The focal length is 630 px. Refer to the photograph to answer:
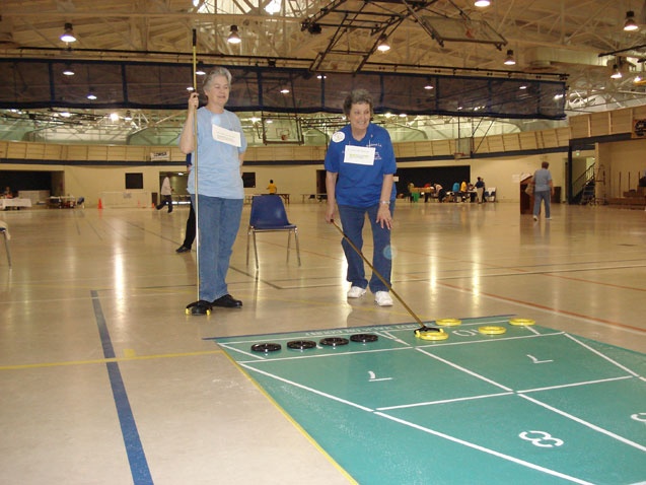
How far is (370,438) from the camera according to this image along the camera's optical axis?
7.32ft

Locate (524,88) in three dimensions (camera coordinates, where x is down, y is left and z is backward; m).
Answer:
(-4.87, -6.40, -20.06)

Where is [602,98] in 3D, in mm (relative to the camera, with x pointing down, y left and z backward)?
(-9490, -18511, -41844)

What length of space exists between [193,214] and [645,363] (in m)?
6.81

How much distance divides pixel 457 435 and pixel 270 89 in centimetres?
1710

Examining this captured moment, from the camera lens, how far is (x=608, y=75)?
105 feet

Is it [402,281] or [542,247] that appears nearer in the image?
[402,281]

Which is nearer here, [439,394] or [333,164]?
[439,394]

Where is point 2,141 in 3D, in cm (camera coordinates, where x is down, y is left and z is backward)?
(-629, 1998, -3944)

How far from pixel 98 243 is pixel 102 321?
7.47m

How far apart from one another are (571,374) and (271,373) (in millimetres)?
1430

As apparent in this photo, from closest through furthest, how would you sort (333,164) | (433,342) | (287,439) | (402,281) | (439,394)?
(287,439), (439,394), (433,342), (333,164), (402,281)

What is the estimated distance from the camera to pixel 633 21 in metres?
16.4

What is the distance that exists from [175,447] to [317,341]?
1660mm

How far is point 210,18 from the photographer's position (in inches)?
711

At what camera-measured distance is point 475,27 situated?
16.2 meters

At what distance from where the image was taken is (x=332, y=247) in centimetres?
1012

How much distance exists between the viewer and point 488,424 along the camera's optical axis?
7.75 feet

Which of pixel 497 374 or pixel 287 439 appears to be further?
pixel 497 374

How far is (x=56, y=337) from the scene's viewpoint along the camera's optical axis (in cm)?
395

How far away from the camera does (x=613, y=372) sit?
3.01 m

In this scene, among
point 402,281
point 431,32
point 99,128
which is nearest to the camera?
point 402,281

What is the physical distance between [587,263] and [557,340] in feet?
13.6
